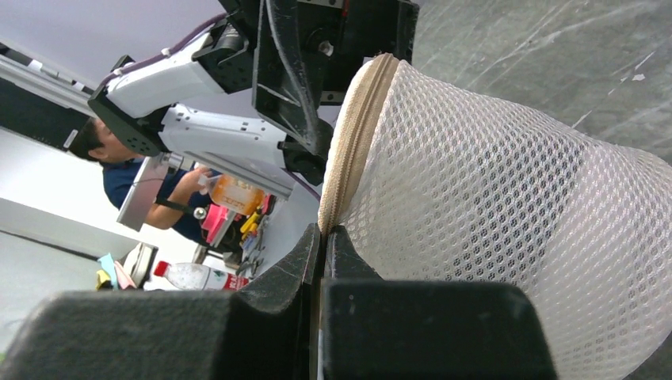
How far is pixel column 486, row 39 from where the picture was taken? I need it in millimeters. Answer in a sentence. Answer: The depth of pixel column 486, row 39 is 464 millimeters.
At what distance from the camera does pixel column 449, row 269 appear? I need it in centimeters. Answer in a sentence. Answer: The z-distance from the camera to pixel column 449, row 269 is 14.0 centimeters.
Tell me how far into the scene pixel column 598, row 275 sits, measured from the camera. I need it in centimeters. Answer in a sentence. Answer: The z-distance from the camera to pixel column 598, row 275 is 13.5 centimeters.
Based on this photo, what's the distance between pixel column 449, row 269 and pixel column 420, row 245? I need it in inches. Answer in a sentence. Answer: The estimated distance from pixel column 420, row 245 to pixel column 449, row 269 is 0.6 inches.
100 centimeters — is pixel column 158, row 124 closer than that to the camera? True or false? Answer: true
